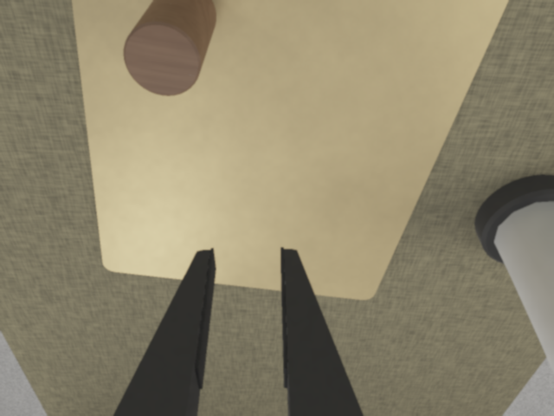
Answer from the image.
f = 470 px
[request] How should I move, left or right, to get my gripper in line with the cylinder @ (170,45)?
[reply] left
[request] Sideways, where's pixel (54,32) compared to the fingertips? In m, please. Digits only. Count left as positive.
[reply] +0.141
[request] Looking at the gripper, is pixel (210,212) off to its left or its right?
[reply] left
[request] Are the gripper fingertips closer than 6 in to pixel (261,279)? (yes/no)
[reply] no
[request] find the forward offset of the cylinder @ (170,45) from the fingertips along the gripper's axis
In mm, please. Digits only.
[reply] 150
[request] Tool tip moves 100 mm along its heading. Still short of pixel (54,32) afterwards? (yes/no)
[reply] yes
